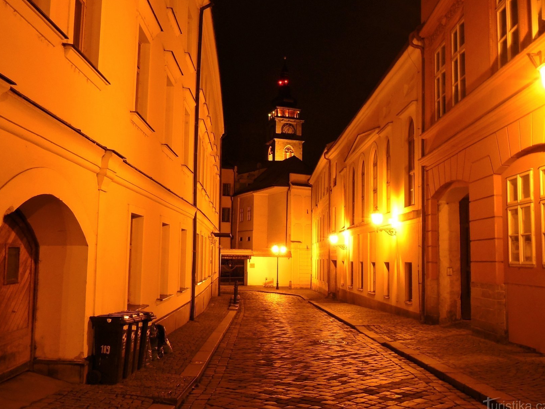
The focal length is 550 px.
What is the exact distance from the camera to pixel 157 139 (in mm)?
11994

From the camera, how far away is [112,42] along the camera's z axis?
334 inches

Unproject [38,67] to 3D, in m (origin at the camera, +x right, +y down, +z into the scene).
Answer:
(-2.54, -1.48, 5.85)

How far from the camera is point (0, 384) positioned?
633cm

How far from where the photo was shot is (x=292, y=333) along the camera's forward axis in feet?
49.0

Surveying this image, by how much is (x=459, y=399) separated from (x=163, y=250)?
830cm

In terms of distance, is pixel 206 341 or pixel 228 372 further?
pixel 206 341

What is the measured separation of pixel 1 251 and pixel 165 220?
703 centimetres

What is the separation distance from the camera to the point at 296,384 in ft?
27.2

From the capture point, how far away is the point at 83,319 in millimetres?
7249

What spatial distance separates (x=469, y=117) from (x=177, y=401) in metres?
9.70

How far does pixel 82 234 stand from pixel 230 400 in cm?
296

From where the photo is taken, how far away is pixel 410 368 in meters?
9.57

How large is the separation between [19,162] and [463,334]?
1103cm

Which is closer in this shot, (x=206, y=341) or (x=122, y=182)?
(x=122, y=182)

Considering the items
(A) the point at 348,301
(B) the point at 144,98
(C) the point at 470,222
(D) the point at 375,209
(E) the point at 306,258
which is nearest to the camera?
(B) the point at 144,98

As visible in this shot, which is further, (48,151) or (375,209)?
(375,209)

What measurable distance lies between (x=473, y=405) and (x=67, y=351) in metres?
5.30

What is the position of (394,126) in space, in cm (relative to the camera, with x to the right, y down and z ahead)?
(450, -286, 2025)

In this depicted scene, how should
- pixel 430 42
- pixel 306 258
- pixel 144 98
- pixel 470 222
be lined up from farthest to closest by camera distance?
pixel 306 258 → pixel 430 42 → pixel 470 222 → pixel 144 98

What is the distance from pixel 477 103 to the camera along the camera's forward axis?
12.5 meters

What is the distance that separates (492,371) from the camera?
28.3ft

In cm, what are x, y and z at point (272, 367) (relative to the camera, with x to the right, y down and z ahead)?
(-1, 289, 973)
